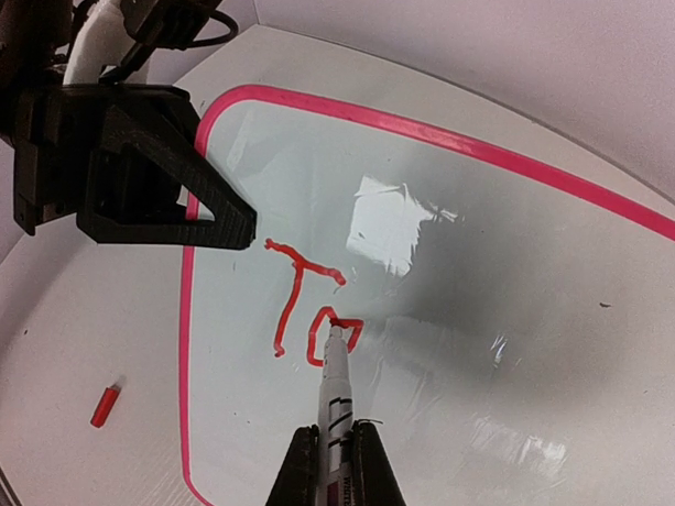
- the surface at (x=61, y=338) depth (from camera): 32.6 cm
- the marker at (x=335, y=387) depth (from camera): 10.7 cm
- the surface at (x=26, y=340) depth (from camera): 32.8 cm
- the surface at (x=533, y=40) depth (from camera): 34.9 cm
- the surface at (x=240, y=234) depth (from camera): 14.8 cm
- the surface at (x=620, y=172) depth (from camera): 36.3 cm
